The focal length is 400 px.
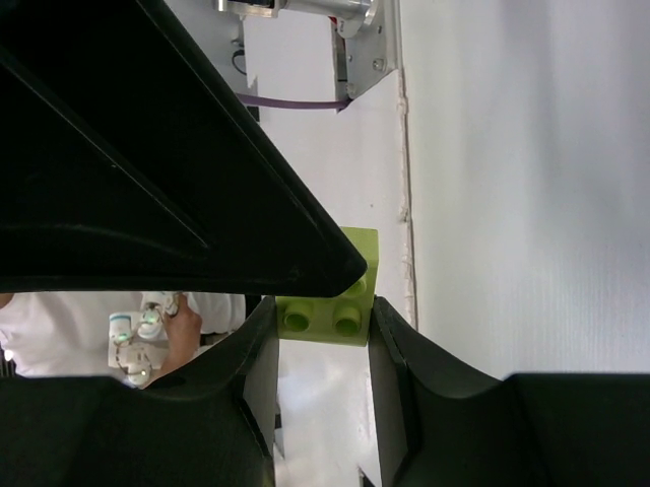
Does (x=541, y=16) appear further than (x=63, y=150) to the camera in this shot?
Yes

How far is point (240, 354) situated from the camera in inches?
3.60

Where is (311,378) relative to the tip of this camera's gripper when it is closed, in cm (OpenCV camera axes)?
(-3.0, 18.0, 46.8)

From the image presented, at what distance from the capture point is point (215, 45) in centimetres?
118.3

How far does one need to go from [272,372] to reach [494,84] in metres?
0.219

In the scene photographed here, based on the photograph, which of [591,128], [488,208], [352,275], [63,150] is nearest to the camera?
[63,150]

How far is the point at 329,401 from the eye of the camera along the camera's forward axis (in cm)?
54.8

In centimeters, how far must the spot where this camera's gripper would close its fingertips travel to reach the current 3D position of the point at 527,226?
14.3

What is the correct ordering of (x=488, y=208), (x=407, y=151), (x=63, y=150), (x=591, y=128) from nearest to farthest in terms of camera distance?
1. (x=63, y=150)
2. (x=591, y=128)
3. (x=488, y=208)
4. (x=407, y=151)

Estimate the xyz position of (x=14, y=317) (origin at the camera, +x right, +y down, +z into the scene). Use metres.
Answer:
(-0.777, 0.168, 0.966)

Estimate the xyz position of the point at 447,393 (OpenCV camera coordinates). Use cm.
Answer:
(1.8, 2.3, 6.3)

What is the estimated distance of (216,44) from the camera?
3.889 feet

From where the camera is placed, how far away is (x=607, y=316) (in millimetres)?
188

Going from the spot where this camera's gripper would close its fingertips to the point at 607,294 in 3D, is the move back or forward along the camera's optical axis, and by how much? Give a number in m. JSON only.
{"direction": "forward", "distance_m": 0.038}

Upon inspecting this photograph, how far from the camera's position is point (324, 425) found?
1.888ft

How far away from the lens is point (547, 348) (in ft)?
0.722

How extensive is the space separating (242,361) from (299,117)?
20.94 inches

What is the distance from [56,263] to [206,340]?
3.457 ft

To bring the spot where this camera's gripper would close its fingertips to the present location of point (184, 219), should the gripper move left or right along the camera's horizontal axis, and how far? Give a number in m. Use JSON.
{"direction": "left", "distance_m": 0.027}

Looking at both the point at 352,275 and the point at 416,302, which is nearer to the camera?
the point at 352,275

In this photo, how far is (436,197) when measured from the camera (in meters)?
0.304

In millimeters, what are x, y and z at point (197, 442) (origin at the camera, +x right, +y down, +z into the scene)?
(-18, 26, 53)

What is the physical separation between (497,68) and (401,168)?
4.51 inches

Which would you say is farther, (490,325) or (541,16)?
(490,325)

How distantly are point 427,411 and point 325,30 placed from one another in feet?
1.605

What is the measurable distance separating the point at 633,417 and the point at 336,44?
1.552 ft

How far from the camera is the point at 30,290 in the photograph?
0.074 metres
